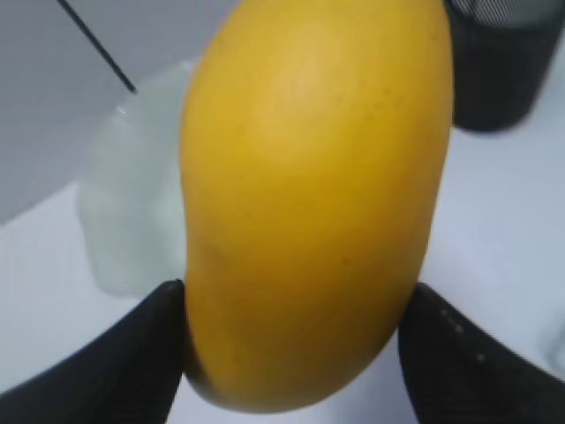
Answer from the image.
To grab the plate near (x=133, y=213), do I steer left or right? Reply in plain English. Left!
if the hand moves 0.5 meters straight ahead, does it still fall short of the plate
Reply YES or NO. NO
how much do we translate the arm in the plane perpendicular to the gripper's axis to target the mango
Reply in plain English. Needs 0.002 meters right and 0.053 meters up to point at the mango.
please estimate depth for the mango
Reply in plain English. The camera is 0.074 meters from the mango.
